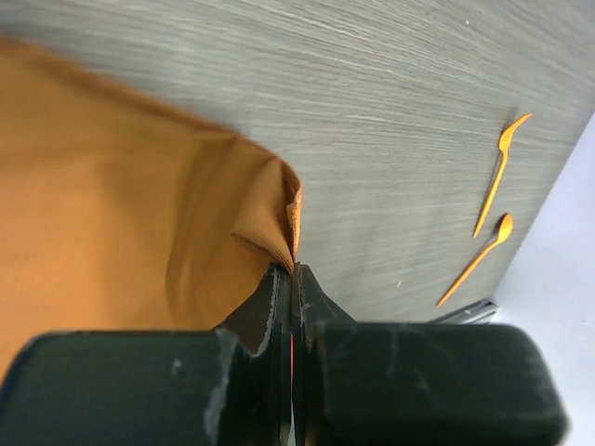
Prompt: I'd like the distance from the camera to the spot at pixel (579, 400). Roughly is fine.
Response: 64 cm

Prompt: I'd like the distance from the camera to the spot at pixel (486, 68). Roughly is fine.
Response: 34 cm

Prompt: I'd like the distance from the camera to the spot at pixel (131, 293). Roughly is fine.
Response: 21 cm

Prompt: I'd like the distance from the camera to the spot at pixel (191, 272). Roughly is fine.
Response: 22 cm

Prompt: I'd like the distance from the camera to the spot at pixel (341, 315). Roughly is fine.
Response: 9 cm

